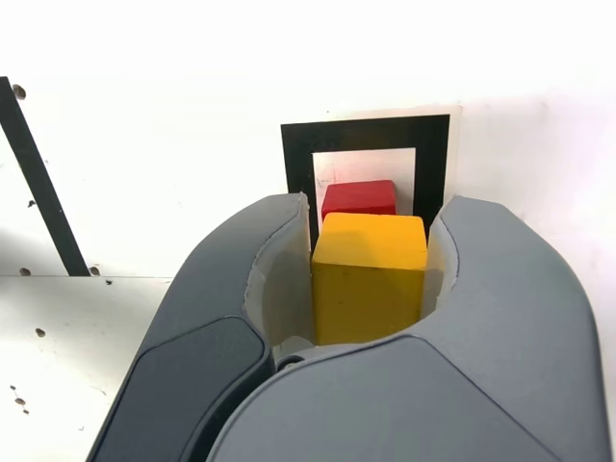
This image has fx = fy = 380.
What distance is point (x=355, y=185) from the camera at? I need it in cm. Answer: 23.1 centimetres
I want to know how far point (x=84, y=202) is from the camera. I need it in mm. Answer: 270 millimetres
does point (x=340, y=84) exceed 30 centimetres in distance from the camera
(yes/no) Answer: No
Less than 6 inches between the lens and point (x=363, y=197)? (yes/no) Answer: No
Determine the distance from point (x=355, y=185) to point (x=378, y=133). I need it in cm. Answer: 3.4 centimetres
